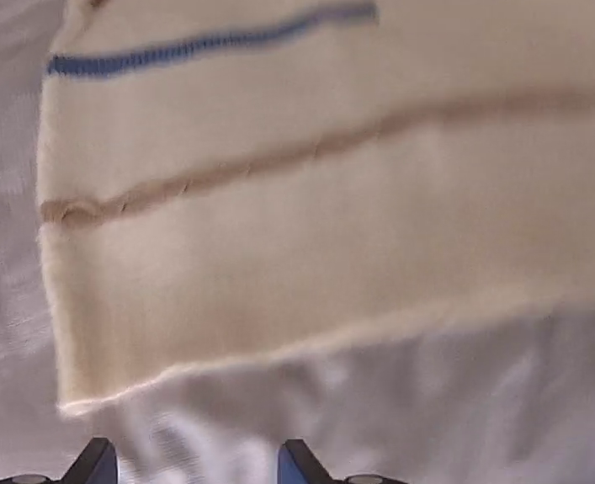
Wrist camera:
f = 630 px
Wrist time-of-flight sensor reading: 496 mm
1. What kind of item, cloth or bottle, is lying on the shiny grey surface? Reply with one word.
Cloth
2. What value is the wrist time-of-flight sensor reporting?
The wrist time-of-flight sensor is reporting 496 mm.
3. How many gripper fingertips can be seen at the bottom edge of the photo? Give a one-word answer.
Two
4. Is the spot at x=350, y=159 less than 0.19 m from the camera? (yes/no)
No
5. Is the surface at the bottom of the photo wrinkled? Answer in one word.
Yes
